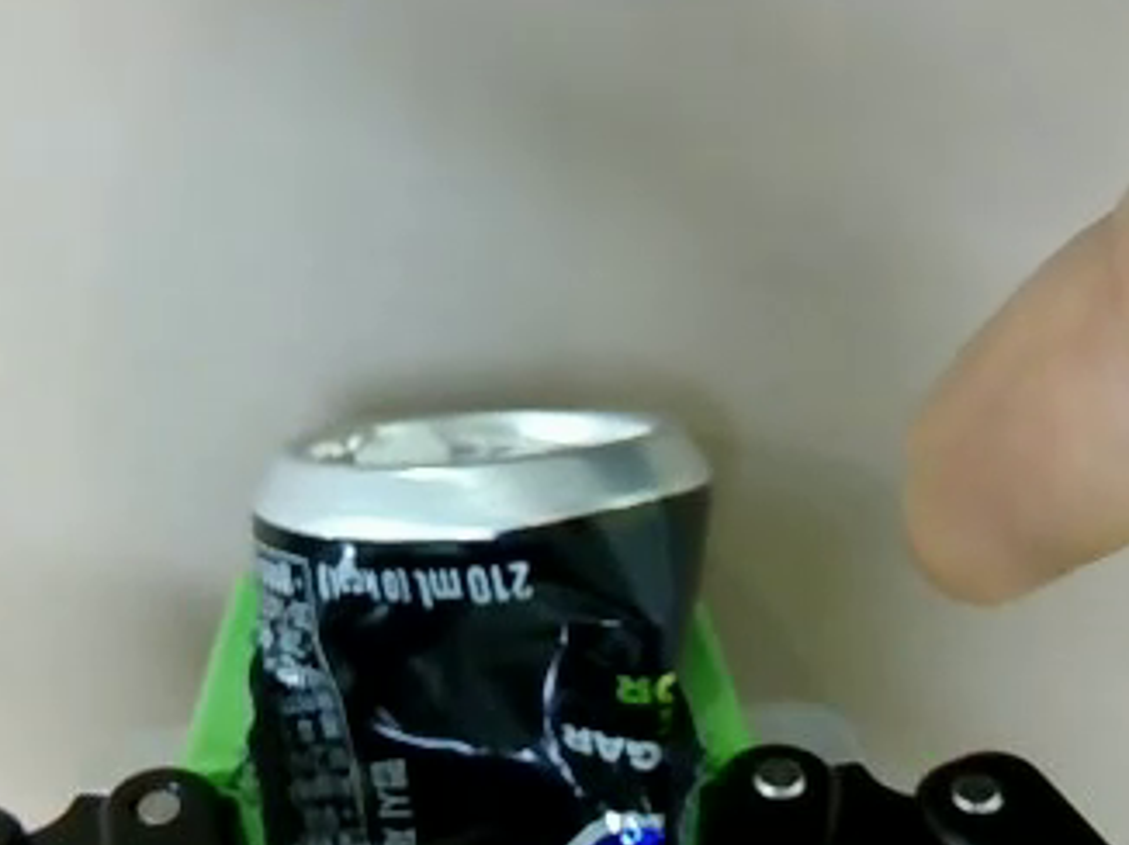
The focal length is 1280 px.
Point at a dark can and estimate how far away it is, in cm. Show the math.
Position in the image: (476, 735)
Edges: (261, 737), (694, 737)
Apparent size = 694 - 261 = 433 px
Actual size ~ 4.2 cm
Distance = focal length * actual size / apparent size = 1280 * 4.2 / 433 = 12.4 cm
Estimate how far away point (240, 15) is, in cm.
16.1
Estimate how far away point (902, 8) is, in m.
0.152
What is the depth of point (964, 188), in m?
0.154
